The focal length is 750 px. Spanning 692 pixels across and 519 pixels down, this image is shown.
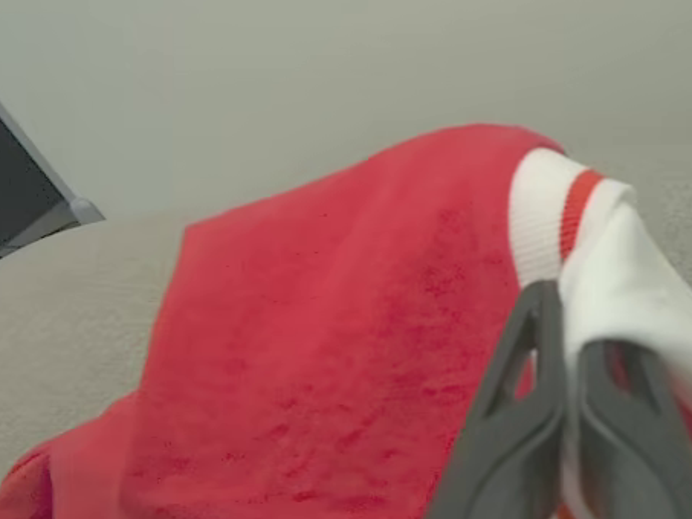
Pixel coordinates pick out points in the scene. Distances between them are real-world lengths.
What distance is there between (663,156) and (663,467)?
316 mm

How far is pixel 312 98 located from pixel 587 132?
0.308 m

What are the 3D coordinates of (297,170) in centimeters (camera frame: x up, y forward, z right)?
(10.6, 93.4, -5.5)

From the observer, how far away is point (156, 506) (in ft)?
0.404

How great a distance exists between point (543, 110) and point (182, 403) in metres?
0.631

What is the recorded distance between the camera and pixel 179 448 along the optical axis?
12.6 centimetres

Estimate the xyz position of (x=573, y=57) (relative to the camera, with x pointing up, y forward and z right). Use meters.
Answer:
(0.184, 0.651, 0.199)

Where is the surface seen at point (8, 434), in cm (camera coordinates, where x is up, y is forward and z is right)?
(-8.0, 40.3, -15.0)

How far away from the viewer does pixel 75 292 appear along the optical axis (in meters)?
0.530

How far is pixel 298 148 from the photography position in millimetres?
912

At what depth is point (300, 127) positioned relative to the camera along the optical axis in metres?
0.887

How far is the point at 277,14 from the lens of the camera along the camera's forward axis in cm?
79.9

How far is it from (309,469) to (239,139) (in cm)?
86.2

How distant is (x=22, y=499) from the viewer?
237mm

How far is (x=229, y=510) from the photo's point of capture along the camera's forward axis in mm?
118

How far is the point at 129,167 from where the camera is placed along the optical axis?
3.605 ft
